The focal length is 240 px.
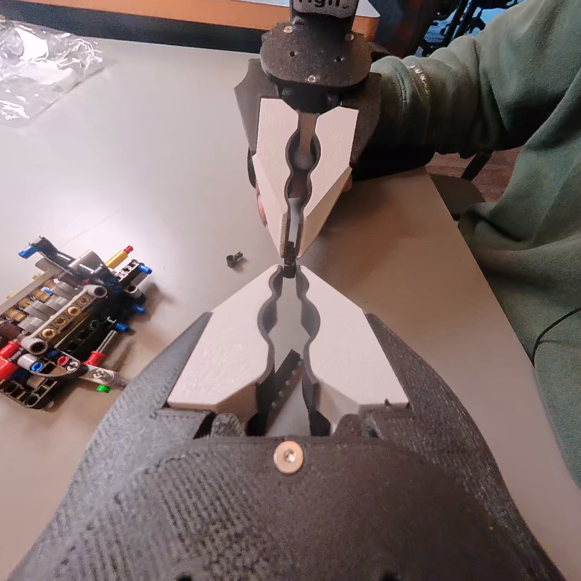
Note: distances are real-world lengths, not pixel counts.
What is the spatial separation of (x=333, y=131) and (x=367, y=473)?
172mm

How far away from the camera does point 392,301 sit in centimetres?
21.0

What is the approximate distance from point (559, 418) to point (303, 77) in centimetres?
27.9

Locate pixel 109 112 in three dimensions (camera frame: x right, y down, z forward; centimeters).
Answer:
(-23.9, -23.5, 32.2)

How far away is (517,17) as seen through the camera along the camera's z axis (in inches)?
9.18

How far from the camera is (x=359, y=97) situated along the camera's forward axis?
0.158m

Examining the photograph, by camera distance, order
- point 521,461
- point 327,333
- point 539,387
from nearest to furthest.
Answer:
point 327,333 → point 521,461 → point 539,387

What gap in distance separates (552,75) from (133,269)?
398 mm

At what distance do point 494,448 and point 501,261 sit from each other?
0.509ft

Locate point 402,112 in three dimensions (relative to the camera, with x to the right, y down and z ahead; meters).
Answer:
(0.121, -0.193, 0.265)

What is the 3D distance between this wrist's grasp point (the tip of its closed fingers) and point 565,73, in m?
0.307

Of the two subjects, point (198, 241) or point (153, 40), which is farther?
point (153, 40)

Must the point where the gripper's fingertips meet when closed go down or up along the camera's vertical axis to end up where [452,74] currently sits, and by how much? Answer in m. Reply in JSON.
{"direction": "up", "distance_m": 0.215}

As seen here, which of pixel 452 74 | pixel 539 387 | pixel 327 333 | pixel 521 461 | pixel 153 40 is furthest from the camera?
pixel 153 40

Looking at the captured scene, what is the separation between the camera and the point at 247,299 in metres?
0.103

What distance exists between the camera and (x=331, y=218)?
0.840 feet

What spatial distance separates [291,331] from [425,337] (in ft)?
0.354

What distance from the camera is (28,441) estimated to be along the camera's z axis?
0.454 feet

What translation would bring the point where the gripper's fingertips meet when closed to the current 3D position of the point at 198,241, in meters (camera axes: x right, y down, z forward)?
(-0.085, -0.030, 0.072)

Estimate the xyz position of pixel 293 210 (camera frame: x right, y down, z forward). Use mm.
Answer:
(3, -84, 257)

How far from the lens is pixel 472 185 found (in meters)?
0.431

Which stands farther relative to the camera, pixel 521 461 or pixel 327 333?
pixel 521 461

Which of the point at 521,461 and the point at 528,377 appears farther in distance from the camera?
the point at 528,377

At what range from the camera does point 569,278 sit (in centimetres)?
16.8

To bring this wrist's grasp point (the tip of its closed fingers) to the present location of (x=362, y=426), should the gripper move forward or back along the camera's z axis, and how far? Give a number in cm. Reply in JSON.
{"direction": "back", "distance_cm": 9.3}

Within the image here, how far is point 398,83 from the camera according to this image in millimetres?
257

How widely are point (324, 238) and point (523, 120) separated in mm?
254
